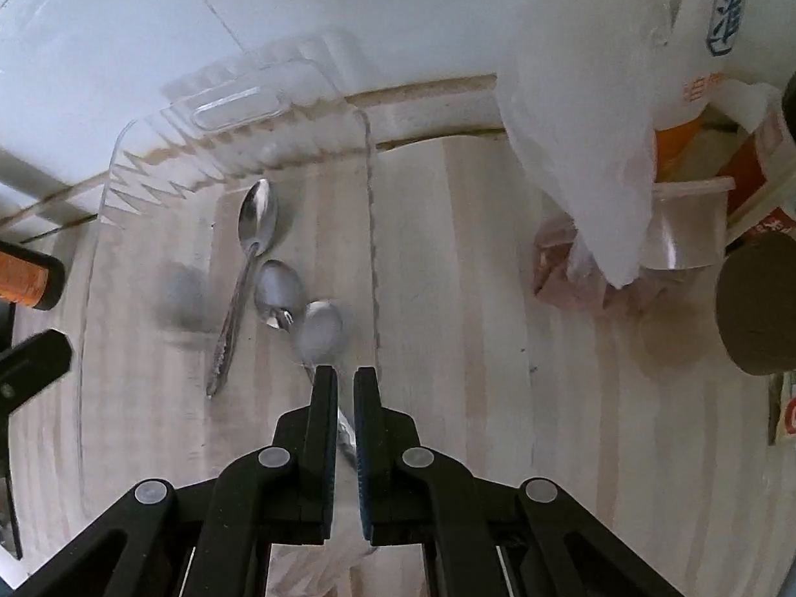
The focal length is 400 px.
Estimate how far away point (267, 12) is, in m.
0.160
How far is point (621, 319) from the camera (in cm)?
19.9
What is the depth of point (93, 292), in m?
0.328
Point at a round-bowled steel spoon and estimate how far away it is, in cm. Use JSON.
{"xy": [258, 213], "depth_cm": 27.7}
